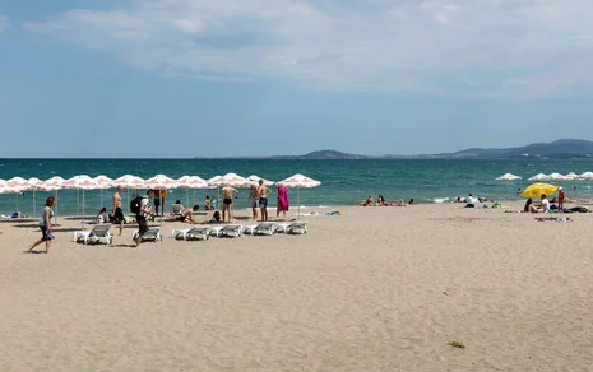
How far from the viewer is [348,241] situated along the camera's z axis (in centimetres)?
1678

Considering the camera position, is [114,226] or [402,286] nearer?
[402,286]

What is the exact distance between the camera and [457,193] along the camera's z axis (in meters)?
50.2

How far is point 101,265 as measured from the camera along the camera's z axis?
13184 millimetres

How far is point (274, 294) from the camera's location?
32.6 ft

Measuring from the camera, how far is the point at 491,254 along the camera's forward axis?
14.0 meters

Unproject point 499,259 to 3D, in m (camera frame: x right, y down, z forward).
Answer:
(4.30, 1.55, 13.30)

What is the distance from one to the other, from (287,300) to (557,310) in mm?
3879

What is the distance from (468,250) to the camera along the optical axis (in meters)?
14.7

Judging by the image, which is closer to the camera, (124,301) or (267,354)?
(267,354)

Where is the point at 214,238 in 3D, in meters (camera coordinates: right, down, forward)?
(-2.24, 1.46, 17.43)

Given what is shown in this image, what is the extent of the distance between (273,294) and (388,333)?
263 cm

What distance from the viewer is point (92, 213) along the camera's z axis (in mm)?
31180

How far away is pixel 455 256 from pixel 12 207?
28.1m

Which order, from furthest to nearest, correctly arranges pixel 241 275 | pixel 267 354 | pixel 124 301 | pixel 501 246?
pixel 501 246
pixel 241 275
pixel 124 301
pixel 267 354

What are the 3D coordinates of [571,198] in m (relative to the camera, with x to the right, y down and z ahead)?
(17.94, 0.79, 40.74)

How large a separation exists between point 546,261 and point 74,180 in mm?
15203

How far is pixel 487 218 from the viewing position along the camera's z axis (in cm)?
2316

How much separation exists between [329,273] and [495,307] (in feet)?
11.7

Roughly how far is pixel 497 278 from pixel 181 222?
13.9 metres

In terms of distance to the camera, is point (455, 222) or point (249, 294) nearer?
point (249, 294)

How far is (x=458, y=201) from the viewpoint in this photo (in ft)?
115

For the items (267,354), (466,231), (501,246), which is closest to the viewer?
(267,354)
